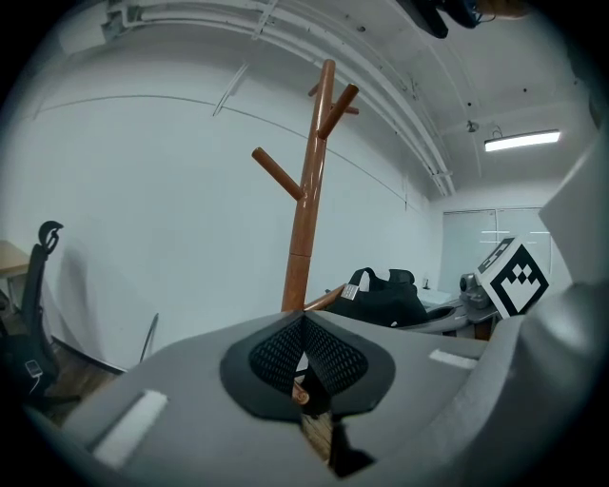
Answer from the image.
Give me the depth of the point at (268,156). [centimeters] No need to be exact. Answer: 17 centimeters.
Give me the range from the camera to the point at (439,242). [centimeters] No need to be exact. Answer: 235 centimeters.
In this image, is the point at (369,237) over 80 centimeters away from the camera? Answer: Yes.
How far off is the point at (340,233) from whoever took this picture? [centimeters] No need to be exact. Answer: 121 centimeters.
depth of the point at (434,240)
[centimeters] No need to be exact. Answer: 243 centimeters.
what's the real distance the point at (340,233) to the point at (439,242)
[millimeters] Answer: 2735 millimeters.
